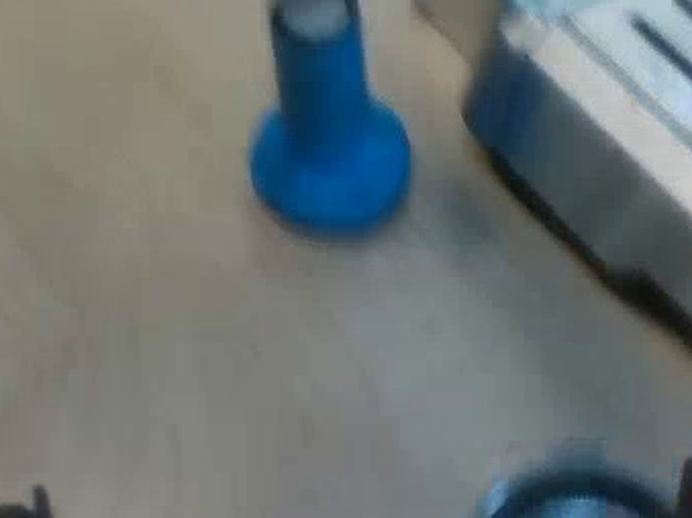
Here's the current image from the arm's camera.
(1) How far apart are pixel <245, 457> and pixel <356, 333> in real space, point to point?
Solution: Around 5.0 centimetres, point to point.
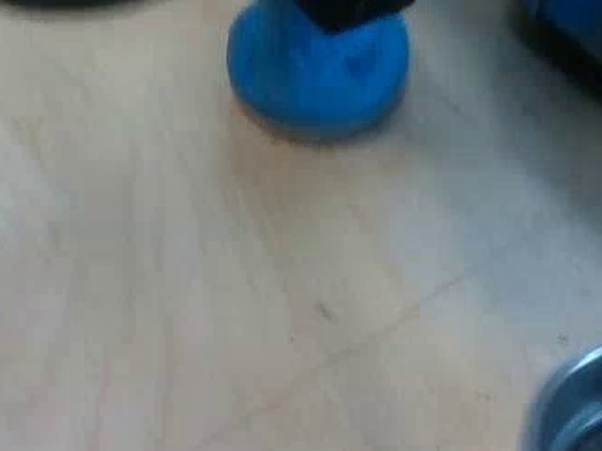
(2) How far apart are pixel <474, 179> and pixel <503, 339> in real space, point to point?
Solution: Around 4.9 centimetres, point to point.
